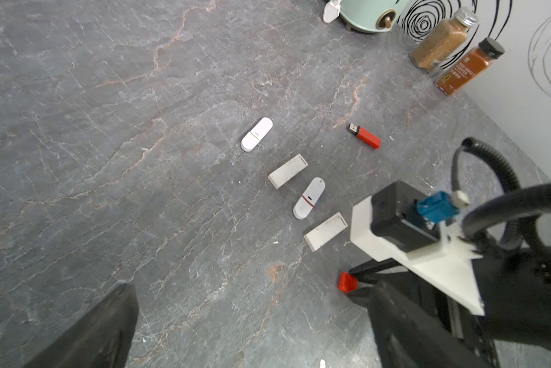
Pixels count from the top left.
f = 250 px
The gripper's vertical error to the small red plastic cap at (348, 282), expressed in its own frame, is 13.9 centimeters down.
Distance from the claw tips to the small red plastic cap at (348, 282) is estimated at 20.3 centimeters.
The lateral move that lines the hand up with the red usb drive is 17.4 centimeters to the right.
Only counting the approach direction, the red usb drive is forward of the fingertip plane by 28.5 centimeters.
